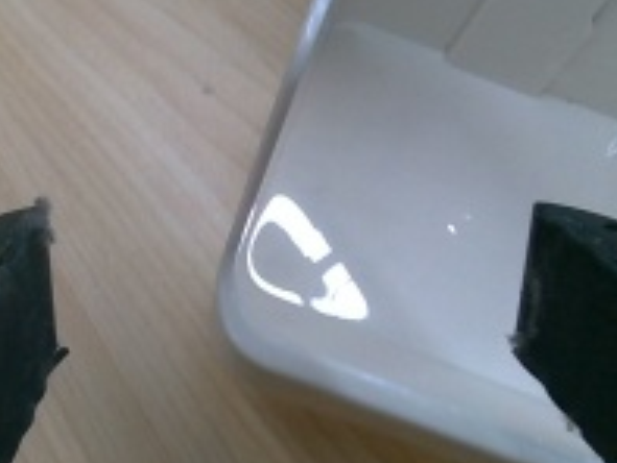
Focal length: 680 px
depth at the spot at 274,286 - 0.20m
depth at the spot at 336,386 - 0.13m
depth at the spot at 424,132 - 0.24m
depth at the spot at 223,123 - 0.22m
